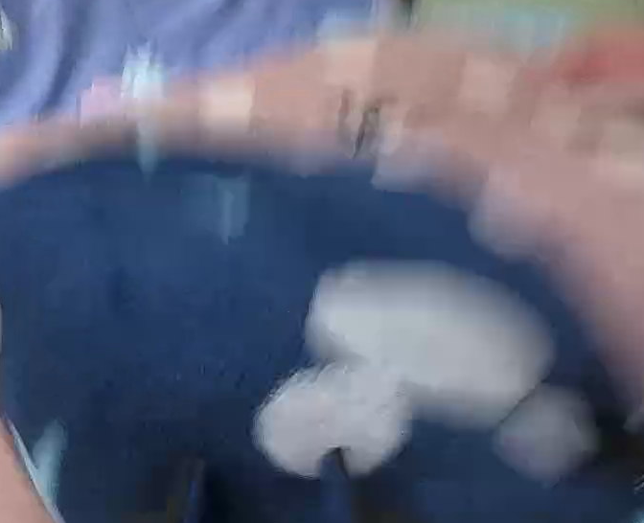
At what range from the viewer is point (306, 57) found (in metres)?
0.796

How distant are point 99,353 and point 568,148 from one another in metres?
0.387

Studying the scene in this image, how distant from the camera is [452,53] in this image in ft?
2.578

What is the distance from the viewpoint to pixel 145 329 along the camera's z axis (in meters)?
0.168

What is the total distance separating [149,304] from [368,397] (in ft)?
0.240

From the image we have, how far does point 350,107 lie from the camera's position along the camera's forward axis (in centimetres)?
68.2

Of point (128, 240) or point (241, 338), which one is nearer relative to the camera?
point (241, 338)

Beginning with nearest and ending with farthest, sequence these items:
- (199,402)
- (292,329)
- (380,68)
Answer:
1. (199,402)
2. (292,329)
3. (380,68)

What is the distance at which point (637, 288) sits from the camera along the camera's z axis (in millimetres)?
281

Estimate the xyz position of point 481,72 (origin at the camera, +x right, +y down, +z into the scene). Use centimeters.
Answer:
(21.7, -25.7, 75.3)

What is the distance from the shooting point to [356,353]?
0.164 m

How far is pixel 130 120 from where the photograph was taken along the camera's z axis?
26.35 inches

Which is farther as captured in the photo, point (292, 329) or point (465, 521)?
point (292, 329)

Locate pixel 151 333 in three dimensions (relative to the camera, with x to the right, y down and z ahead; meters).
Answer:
(-0.049, 0.021, 0.166)

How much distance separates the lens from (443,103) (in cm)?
69.4

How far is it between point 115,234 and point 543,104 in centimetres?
60.2

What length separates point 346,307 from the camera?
0.178 meters

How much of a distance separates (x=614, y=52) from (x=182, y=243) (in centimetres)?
46.2

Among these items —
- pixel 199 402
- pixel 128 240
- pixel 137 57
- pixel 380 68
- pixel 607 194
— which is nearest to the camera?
pixel 199 402

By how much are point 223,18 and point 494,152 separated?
0.752 metres

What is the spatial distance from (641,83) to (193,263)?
1.443 ft

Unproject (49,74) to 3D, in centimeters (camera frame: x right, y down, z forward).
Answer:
(-45.3, -33.0, 89.6)
